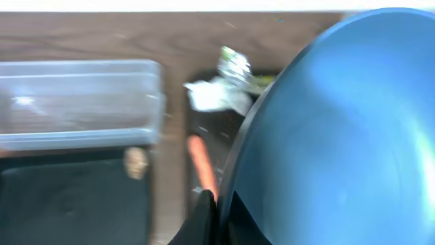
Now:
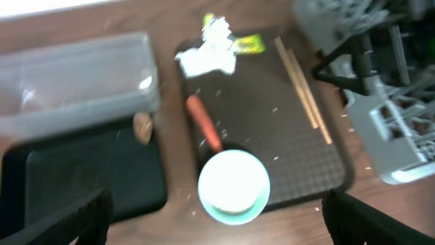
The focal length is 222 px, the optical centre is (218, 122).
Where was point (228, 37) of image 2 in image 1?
[246, 74]
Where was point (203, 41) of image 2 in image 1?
[217, 74]
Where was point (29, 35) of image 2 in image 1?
[37, 35]
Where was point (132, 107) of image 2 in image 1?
[126, 140]
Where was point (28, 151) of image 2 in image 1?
[5, 168]
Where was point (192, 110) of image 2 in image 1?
[193, 153]
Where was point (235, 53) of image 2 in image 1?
[250, 92]
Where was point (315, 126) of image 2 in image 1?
hidden
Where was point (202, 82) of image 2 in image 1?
[210, 118]
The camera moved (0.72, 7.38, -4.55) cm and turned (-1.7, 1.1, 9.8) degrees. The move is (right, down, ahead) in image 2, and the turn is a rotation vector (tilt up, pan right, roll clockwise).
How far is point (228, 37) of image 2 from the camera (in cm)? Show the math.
In image 1: (246, 74)
Lens distortion: small
Corrected for the turn = (246, 74) rotated by (1.7, -1.1, -9.8) degrees = (233, 63)
Parallax in y = 63 - 37 = 26 px
Pixels from centre = 63 - 122 = -59 px
Depth = (focal length * move down - pixels from centre * move ahead) / parallax = (222 * 7.38 - (-59) * (-4.55)) / 26 = (1638.36 - 268.45) / 26 = 1369.91 / 26 = 52.7 cm
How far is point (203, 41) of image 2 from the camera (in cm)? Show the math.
In image 1: (217, 74)
Lens distortion: small
Corrected for the turn = (217, 74) rotated by (1.7, -1.1, -9.8) degrees = (204, 68)
Parallax in y = 68 - 41 = 27 px
Pixels from centre = 68 - 122 = -54 px
Depth = (focal length * move down - pixels from centre * move ahead) / parallax = (222 * 7.38 - (-54) * (-4.55)) / 27 = (1638.36 - 245.7) / 27 = 1392.66 / 27 = 51.6 cm
